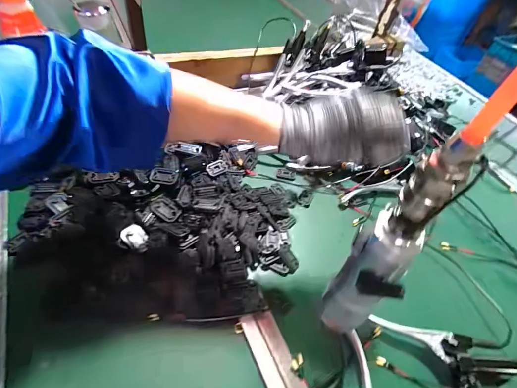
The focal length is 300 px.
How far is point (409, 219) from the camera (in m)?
0.177
